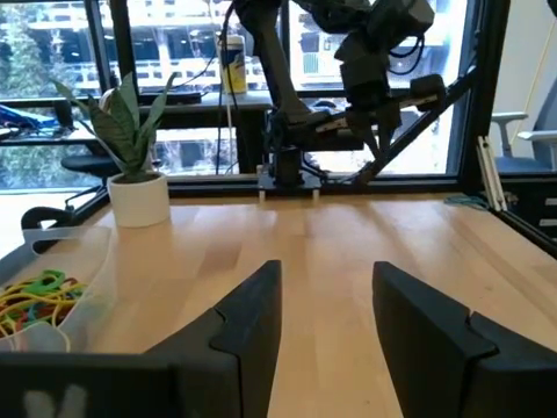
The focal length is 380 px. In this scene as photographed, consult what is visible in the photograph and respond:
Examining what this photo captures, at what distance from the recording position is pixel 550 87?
2147 millimetres

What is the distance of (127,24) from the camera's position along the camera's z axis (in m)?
0.796

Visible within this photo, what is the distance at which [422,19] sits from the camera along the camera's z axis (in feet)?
1.567

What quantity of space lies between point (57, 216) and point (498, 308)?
639 millimetres

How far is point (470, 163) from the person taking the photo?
2.384 feet

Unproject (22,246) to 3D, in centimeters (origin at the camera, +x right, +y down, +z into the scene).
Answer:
(-35.5, 5.2, 51.8)

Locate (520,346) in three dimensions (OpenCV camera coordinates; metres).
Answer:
(0.039, 0.022, 0.060)

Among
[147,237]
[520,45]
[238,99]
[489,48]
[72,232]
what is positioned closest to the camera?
[72,232]

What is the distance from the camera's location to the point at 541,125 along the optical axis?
6.772ft

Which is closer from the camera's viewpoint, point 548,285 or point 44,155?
point 548,285

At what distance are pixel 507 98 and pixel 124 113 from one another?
2535 millimetres

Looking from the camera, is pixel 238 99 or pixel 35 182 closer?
pixel 238 99

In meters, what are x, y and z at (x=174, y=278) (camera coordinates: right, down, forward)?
(-0.128, 0.086, 0.465)

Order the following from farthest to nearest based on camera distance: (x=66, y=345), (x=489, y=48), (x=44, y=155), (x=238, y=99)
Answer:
1. (x=44, y=155)
2. (x=238, y=99)
3. (x=489, y=48)
4. (x=66, y=345)

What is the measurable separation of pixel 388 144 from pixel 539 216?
45.9 cm

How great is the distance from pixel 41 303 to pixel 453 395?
1.264 ft

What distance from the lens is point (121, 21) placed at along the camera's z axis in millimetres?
791

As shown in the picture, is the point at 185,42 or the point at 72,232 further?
the point at 185,42

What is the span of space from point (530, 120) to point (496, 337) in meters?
2.767

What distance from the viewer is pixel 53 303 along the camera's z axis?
346 millimetres

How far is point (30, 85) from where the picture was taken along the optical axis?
2535mm

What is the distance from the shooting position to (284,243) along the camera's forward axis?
1.804 ft

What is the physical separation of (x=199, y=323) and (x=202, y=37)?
8.694ft
